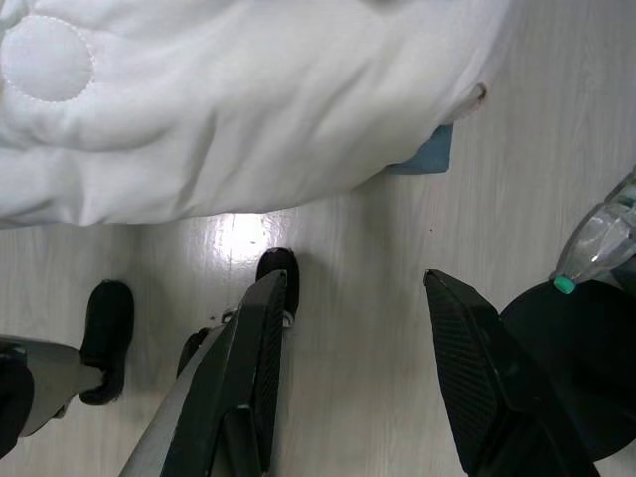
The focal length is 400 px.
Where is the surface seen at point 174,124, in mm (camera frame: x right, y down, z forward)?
(-64, -48, 177)

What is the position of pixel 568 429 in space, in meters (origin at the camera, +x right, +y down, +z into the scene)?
(0.040, 0.031, 0.062)

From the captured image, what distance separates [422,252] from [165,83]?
0.49m

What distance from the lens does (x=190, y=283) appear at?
1.912 ft

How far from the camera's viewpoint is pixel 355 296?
1.976 feet

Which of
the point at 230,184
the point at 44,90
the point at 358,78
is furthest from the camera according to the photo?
the point at 230,184

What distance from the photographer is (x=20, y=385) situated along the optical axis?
1.083 feet

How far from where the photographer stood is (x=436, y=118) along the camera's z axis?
21.8 cm

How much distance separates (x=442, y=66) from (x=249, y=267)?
44.4cm

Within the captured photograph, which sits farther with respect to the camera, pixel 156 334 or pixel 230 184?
pixel 156 334

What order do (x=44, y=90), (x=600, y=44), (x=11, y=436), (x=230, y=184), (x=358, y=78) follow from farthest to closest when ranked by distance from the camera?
(x=600, y=44) → (x=11, y=436) → (x=230, y=184) → (x=358, y=78) → (x=44, y=90)

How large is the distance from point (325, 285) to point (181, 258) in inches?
8.47

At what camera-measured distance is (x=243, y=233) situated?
22.96 inches

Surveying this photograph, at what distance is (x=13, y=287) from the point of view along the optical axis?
565 millimetres

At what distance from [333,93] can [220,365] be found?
5.78 inches

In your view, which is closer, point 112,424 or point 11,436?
point 11,436

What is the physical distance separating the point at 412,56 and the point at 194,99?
102 mm

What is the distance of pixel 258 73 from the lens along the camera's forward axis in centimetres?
16.7

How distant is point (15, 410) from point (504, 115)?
0.65 meters

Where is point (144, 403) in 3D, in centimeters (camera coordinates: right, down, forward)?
(-26.2, 26.1, 59.9)

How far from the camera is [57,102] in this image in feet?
0.52

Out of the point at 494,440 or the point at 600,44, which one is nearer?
the point at 494,440

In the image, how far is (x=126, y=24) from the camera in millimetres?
146
